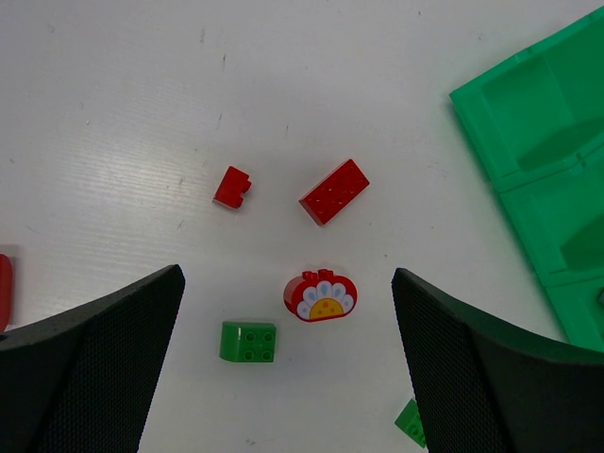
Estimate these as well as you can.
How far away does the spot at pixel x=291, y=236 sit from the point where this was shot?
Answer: 14.1 in
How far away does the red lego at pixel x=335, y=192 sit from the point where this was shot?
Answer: 13.7 in
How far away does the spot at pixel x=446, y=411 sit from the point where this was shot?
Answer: 3.7 in
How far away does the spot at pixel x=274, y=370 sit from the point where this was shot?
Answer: 13.8 in
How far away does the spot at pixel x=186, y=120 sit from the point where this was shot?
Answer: 13.1 in
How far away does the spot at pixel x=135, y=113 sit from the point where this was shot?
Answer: 12.7 in
